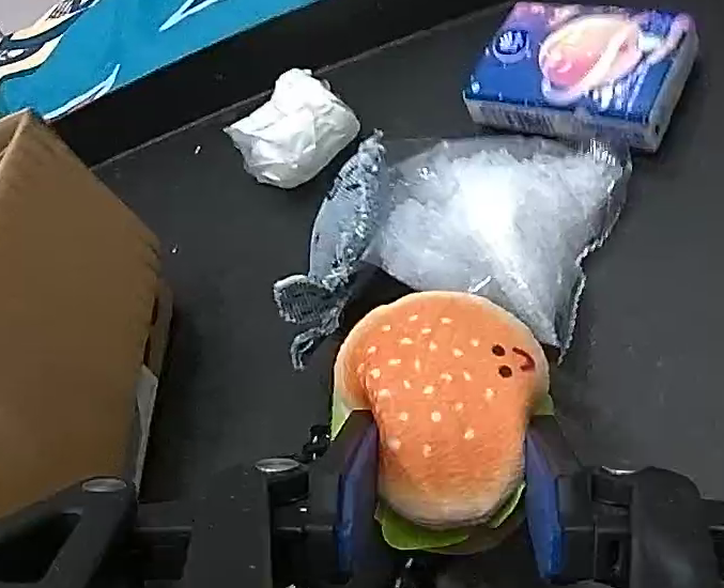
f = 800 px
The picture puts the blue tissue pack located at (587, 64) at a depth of 252 mm.
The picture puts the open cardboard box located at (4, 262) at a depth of 212 mm.
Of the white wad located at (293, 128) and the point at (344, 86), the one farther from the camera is the point at (344, 86).
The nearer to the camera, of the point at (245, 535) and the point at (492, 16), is the point at (245, 535).
